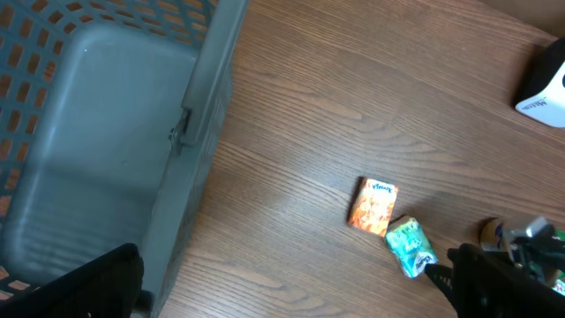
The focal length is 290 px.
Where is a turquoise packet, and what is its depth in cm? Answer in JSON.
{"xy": [407, 241], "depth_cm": 41.0}
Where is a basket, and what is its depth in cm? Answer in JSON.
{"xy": [116, 71], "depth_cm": 40.6}
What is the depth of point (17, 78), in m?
0.326
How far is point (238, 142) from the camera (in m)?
0.431
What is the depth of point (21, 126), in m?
0.353
